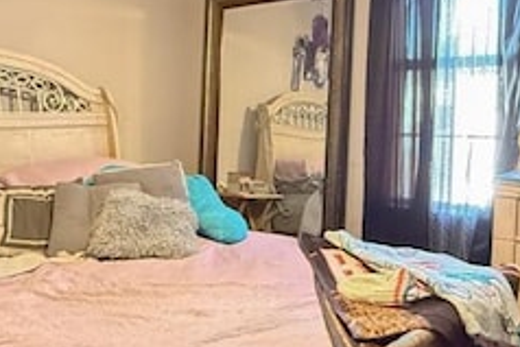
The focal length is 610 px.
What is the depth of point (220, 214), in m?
2.86
